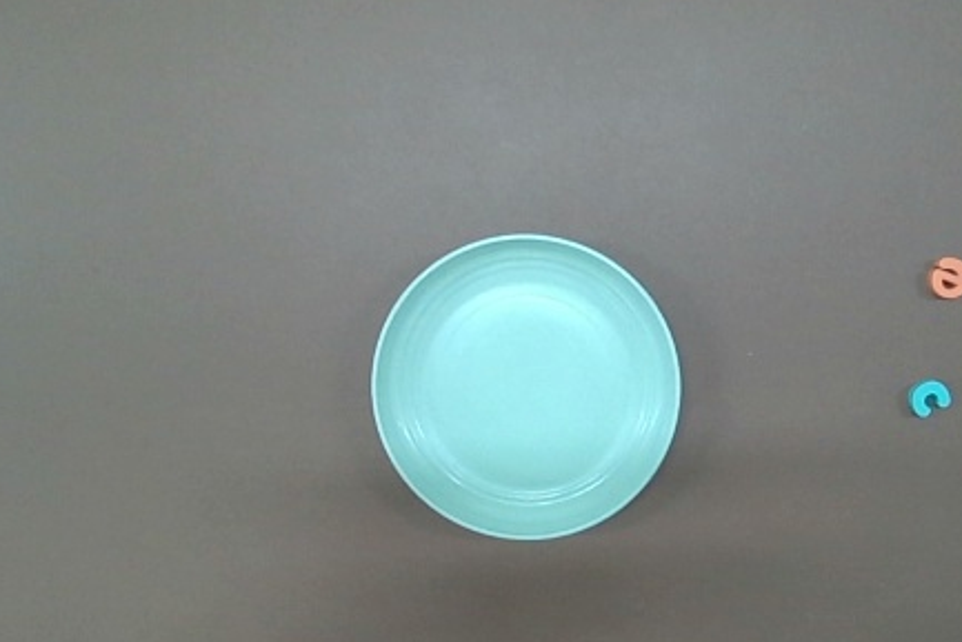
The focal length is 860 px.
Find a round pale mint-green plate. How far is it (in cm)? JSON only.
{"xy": [525, 378], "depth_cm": 57.2}
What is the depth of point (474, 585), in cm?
60.0
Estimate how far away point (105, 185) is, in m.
0.563
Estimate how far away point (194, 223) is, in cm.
56.5
